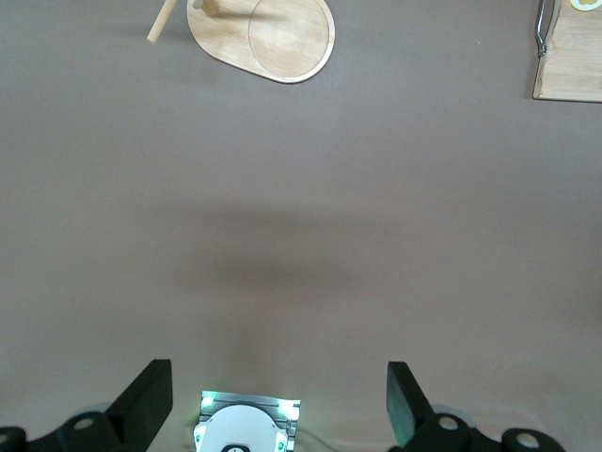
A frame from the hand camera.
Prompt: What's the z-distance of the spot at (x=356, y=266) from the camera?
A: 14.5 inches B: 25.8 inches
Response: B

Prompt: I want the one farther from the camera, the spot at (x=185, y=98) or the spot at (x=145, y=427).
A: the spot at (x=145, y=427) B: the spot at (x=185, y=98)
Response: B

Prompt: Is the spot at (x=275, y=95) less than 40 inches out from the lens?
A: Yes B: No
Response: A

Prompt: Quick one: depth of the spot at (x=78, y=88)?
A: 36.1 inches B: 58.8 inches C: 22.1 inches
Response: C

Prompt: Tell me the distance from the viewpoint to the spot at (x=248, y=132).
A: 23.1 inches B: 153.4 inches C: 81.6 inches D: 43.4 inches
Response: A

Prompt: Can you estimate how far the spot at (x=248, y=132) is from the spot at (x=275, y=95)?
A: 5.7 inches B: 23.4 inches C: 11.5 inches D: 2.8 inches
Response: D

Prompt: distance from the spot at (x=185, y=98) to the spot at (x=78, y=88)?
A: 29.3 inches B: 6.5 inches C: 13.8 inches D: 61.9 inches
Response: B

